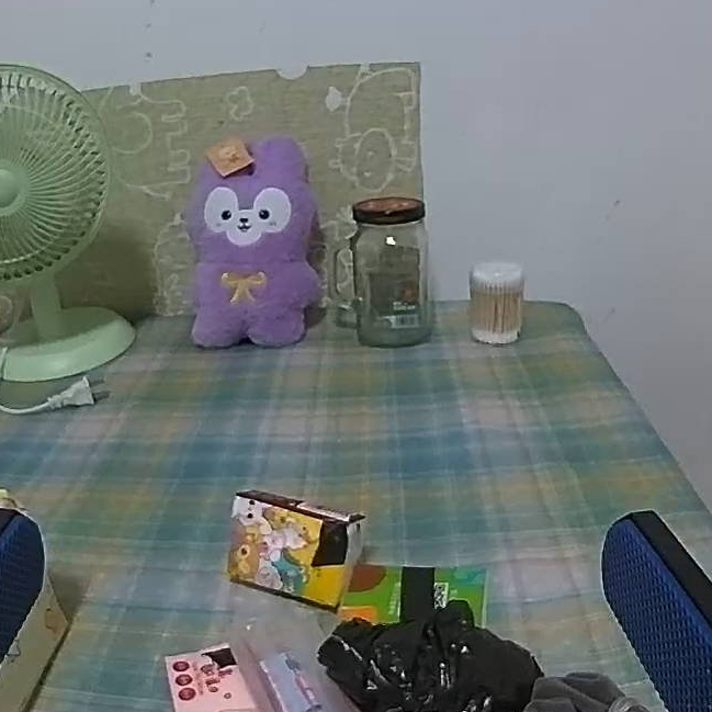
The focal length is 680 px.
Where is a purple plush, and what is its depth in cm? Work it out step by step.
Position in the image: (250, 225)
Edges: (194, 244), (309, 239)
Size in pixels = sqrt((309 - 194)^2 + (244 - 239)^2) = 115 px
Physical size: about 12.1 cm
Depth = focal length * physical size / size in pixels = 680 * 12.1 / 115 = 71.5 cm
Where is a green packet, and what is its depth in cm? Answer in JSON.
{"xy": [384, 591], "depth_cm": 33.1}
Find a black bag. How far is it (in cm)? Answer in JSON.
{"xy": [445, 665], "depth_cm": 26.0}
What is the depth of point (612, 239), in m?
0.748
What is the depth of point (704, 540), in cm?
36.2
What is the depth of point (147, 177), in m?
0.760
